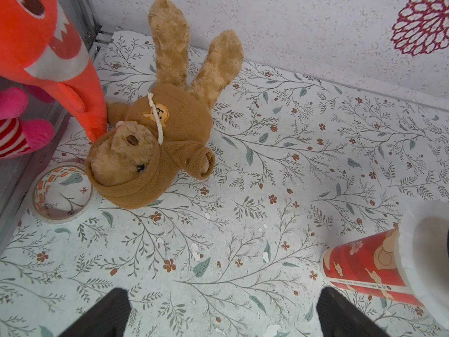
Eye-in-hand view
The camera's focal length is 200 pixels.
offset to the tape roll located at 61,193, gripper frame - left by 26 cm, then down by 7 cm, then forward by 22 cm
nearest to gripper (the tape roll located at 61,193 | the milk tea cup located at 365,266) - the milk tea cup
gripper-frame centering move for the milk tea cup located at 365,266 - right by 16 cm, then down by 11 cm
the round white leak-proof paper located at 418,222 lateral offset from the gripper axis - right by 19 cm
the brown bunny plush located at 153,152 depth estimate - 27 cm
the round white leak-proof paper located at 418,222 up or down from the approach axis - down
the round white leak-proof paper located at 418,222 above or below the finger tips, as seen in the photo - above
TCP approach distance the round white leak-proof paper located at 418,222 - 10 cm
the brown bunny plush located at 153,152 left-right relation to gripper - left
